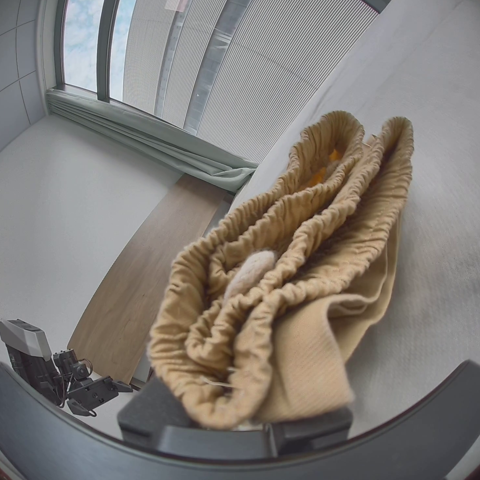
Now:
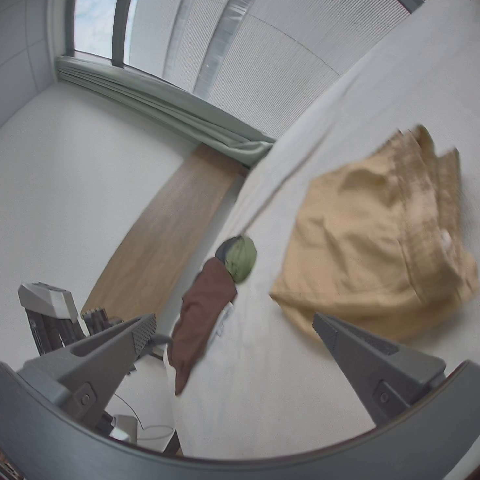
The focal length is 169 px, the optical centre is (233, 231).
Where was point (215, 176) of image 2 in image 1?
[200, 205]
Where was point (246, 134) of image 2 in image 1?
[228, 162]
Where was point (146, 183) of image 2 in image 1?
[130, 216]
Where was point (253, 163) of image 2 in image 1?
[237, 190]
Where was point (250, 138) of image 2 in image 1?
[232, 165]
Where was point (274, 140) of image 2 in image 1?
[256, 165]
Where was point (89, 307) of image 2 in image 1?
[72, 343]
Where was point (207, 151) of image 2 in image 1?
[191, 181]
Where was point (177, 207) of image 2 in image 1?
[161, 239]
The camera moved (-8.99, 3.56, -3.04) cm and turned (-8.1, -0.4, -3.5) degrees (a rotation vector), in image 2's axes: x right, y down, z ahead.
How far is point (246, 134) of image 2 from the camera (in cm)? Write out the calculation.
Same point in image 1: (228, 162)
Lens distortion: too large to triangulate
Depth by eye ≈ 110.4 cm
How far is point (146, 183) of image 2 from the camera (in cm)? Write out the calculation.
Same point in image 1: (130, 216)
Lens distortion: too large to triangulate
Depth by eye ≈ 105.1 cm
